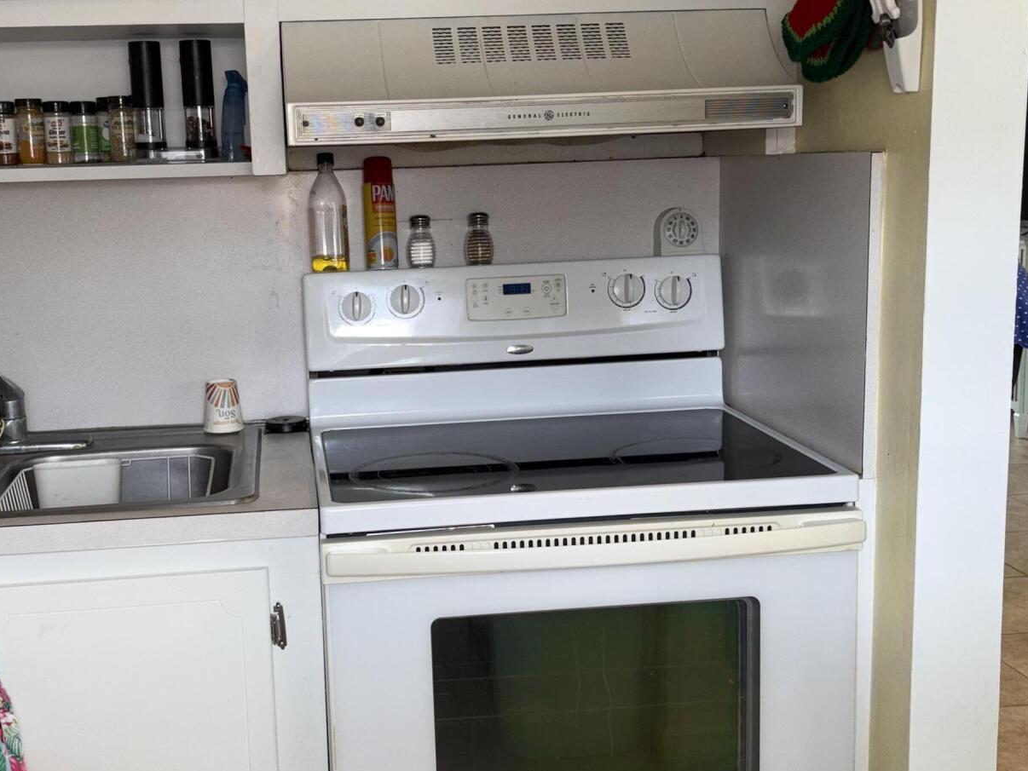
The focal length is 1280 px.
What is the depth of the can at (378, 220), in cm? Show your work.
Opposite edges: (377, 155), (382, 270)
Actual size ≈ 20.4 cm
Apparent size = √((382 - 377)² + (270 - 155)²) = 115 px
Depth = focal length × actual size / apparent size = 1280 × 20.4 / 115 = 227.1 cm
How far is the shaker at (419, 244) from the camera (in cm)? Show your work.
Opposite edges: (421, 214), (420, 268)
Actual size ≈ 9.7 cm
Apparent size = √((421 - 420)² + (268 - 214)²) = 54 px
Depth = focal length × actual size / apparent size = 1280 × 9.7 / 54 = 229.9 cm
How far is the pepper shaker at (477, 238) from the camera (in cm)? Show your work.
Opposite edges: (479, 211), (479, 266)
Actual size ≈ 9.9 cm
Apparent size = 266 - 211 = 55 px
Depth = focal length × actual size / apparent size = 1280 × 9.9 / 55 = 230.4 cm
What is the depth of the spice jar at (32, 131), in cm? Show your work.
Opposite edges: (28, 98), (33, 165)
Actual size ≈ 11.2 cm
Apparent size = √((33 - 28)² + (165 - 98)²) = 67 px
Depth = focal length × actual size / apparent size = 1280 × 11.2 / 67 = 214.0 cm
